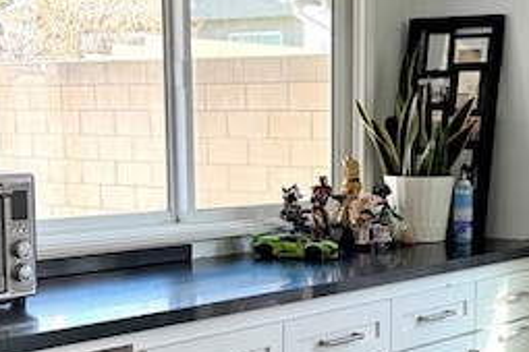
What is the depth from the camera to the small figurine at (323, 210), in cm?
398.8
